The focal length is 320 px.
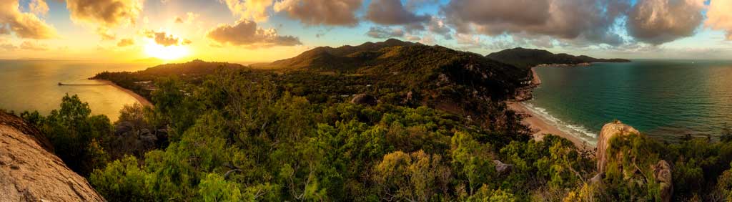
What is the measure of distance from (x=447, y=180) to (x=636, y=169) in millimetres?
21252

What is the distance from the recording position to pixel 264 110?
19125 millimetres

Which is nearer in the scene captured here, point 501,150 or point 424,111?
point 501,150

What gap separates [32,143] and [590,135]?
91.6 m

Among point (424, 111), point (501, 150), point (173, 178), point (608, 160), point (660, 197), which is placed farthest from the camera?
point (424, 111)

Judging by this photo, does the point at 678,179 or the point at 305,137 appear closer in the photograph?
the point at 305,137

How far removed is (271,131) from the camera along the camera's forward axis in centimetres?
1927

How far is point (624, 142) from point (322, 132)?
104 feet

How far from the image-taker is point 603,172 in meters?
34.6

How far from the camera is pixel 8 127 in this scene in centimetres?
1279

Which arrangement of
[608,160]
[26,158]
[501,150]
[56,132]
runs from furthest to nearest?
[501,150] → [608,160] → [56,132] → [26,158]

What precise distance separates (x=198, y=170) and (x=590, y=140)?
81464 millimetres

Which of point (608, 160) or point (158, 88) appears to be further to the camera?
point (608, 160)

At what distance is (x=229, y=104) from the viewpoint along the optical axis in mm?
19641

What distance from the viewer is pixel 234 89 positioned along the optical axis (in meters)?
19.4

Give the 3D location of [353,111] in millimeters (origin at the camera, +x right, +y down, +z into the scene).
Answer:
(-2412, 1999, 61062)

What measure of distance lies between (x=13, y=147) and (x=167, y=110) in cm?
936

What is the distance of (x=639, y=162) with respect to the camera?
102 feet

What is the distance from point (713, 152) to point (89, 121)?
6168 centimetres

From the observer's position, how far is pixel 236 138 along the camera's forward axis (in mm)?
18281

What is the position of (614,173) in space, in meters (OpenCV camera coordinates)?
(24.66, 7.20, 31.44)

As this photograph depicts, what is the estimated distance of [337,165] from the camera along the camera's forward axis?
25.0m

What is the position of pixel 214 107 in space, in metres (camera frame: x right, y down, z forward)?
(-9.33, 0.42, 19.55)
